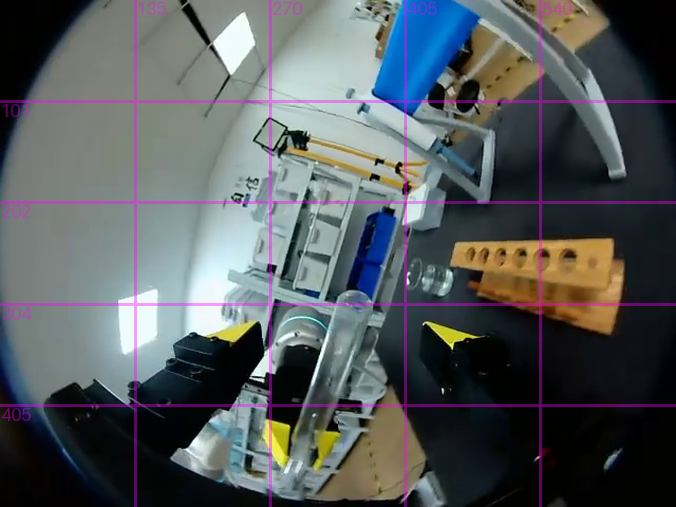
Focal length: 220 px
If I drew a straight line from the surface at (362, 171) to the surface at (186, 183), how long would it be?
180 cm
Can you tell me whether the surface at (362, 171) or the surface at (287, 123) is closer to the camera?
the surface at (362, 171)
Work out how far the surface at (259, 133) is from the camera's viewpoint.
151 cm
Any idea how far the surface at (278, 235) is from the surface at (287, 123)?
144 cm
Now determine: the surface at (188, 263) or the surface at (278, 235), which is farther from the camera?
the surface at (188, 263)
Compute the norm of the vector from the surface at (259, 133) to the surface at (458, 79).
241 cm
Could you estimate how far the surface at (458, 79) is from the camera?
187 cm
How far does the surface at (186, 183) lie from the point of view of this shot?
185 cm
